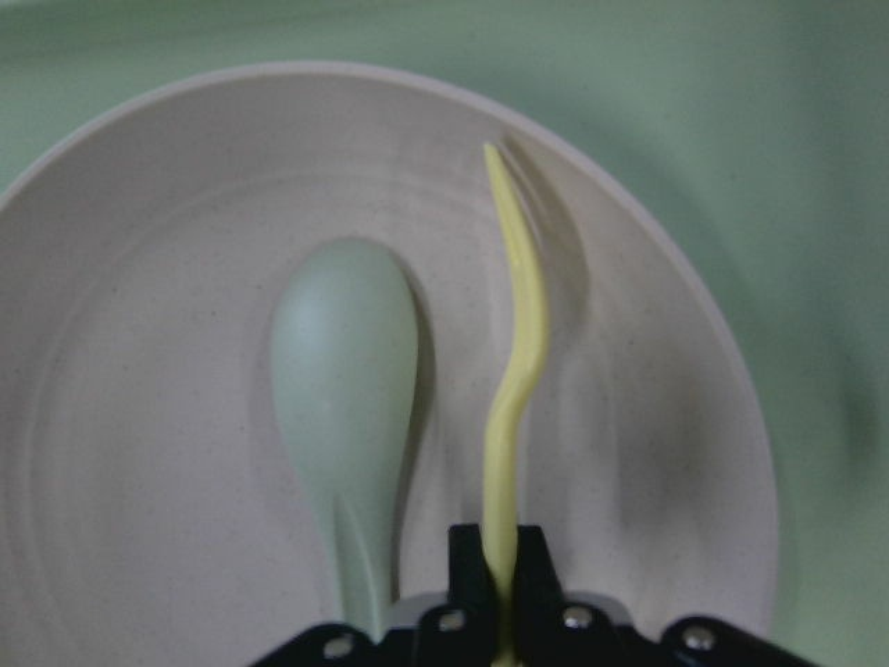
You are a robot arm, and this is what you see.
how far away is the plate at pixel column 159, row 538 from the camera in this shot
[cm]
Roughly 17.0 cm.
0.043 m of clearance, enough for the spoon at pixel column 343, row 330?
Yes.
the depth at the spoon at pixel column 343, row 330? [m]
Roughly 0.151 m.
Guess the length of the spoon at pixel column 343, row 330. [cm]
Roughly 7.9 cm.
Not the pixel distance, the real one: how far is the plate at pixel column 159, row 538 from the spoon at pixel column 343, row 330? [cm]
Roughly 7.8 cm.
